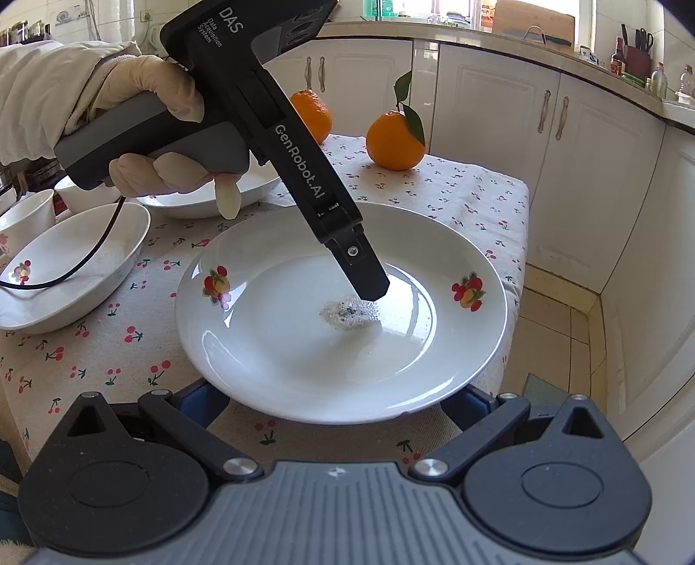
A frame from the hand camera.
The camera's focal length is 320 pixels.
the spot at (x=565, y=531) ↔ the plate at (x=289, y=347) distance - 5.5 inches
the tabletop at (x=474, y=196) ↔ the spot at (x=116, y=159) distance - 14.3 inches
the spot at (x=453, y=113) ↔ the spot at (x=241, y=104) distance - 39.1 inches
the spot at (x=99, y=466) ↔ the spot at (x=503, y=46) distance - 41.6 inches
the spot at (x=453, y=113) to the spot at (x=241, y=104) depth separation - 29.5 inches
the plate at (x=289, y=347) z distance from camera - 6.1 inches
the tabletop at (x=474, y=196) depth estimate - 13.9 inches
